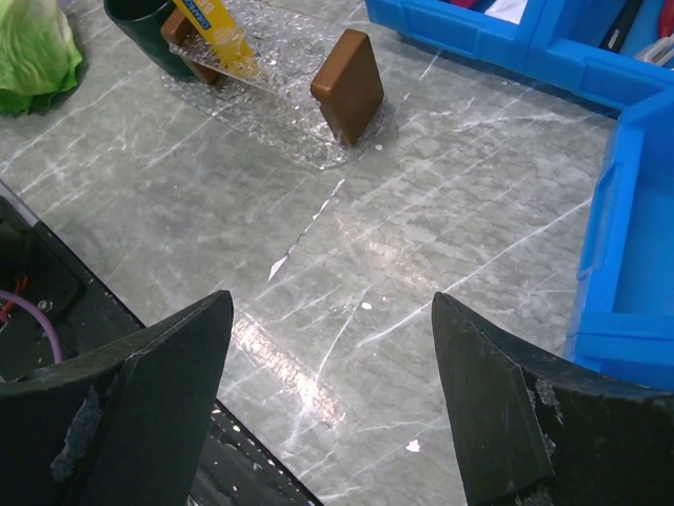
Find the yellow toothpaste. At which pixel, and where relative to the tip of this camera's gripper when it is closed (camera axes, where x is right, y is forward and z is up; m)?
[219, 40], offset (-0.105, 0.213, 0.204)

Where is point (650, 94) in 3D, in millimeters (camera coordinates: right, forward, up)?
(209, 279, 107)

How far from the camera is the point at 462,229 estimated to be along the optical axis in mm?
330

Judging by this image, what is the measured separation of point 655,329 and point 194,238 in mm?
356

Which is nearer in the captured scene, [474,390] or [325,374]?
[474,390]

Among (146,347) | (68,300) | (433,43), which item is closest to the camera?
(146,347)

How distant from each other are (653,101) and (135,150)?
462 mm

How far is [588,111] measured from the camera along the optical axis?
13.08 inches

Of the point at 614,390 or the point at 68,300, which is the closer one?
the point at 614,390

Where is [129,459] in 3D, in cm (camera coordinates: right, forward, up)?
(-4.2, 8.0, -4.1)

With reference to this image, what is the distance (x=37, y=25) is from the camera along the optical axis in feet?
1.58

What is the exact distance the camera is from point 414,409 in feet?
0.98

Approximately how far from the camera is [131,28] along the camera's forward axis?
0.38m

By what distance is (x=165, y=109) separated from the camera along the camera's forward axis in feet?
1.50

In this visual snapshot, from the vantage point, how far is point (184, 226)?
1.315ft

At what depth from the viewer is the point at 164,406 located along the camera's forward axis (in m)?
0.10

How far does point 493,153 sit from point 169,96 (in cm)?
35.3
